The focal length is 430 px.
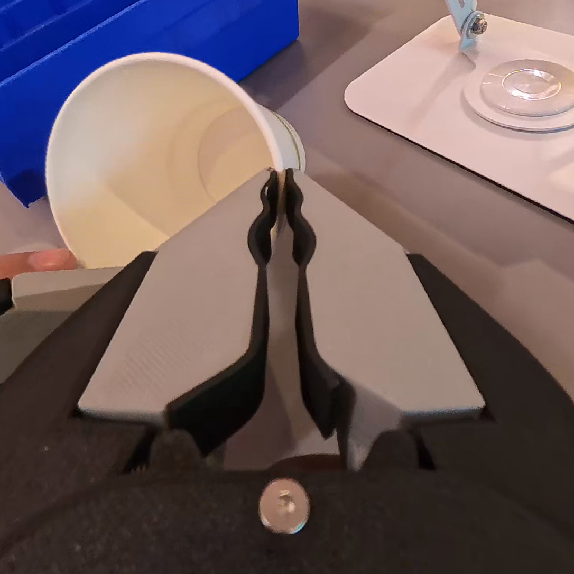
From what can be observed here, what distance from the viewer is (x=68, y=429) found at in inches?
2.58

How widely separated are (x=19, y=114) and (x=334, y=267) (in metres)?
0.237

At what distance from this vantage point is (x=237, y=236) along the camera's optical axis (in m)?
0.100

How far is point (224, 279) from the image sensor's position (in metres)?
0.089

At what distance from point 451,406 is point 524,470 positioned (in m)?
0.011

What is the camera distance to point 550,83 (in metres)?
0.273

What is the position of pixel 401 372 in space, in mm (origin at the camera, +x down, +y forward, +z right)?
(13, 73, 19)

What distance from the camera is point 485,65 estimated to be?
0.981 feet

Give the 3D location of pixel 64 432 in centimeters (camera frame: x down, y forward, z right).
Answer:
(2.0, 6.5, -3.2)

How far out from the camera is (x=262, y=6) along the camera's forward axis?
31.8 centimetres

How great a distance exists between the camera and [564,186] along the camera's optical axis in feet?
0.786

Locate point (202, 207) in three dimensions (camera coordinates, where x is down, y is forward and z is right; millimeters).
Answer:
(-36, 182, -37)

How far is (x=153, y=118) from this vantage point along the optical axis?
15.6 centimetres

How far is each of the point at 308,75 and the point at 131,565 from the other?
0.362m

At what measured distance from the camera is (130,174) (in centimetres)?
16.7
